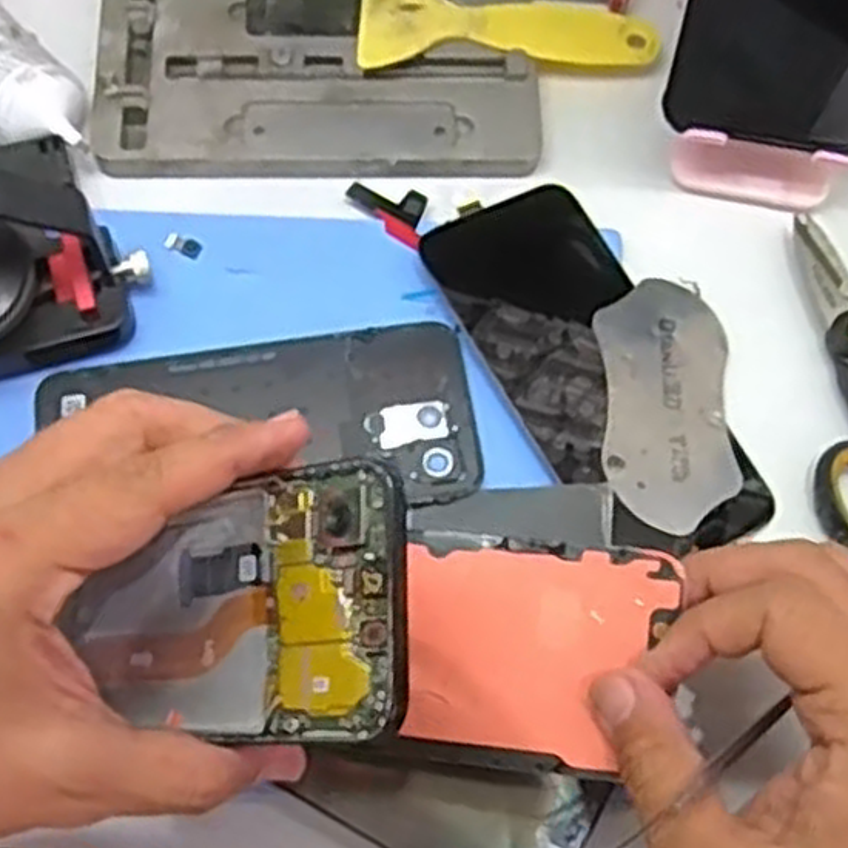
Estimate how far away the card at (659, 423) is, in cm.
40.0
